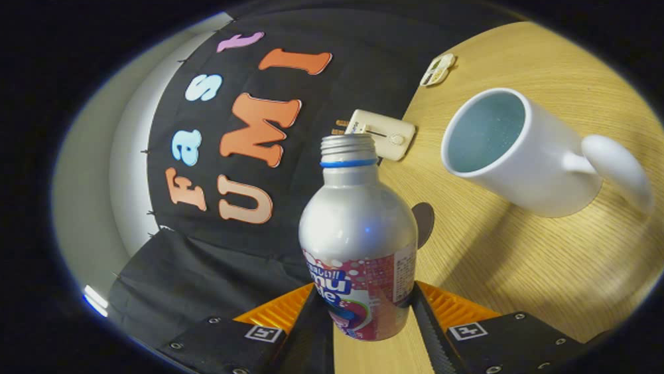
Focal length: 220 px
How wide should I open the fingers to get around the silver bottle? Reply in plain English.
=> 6.1 centimetres
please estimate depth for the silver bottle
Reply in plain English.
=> Maybe 9.8 centimetres.
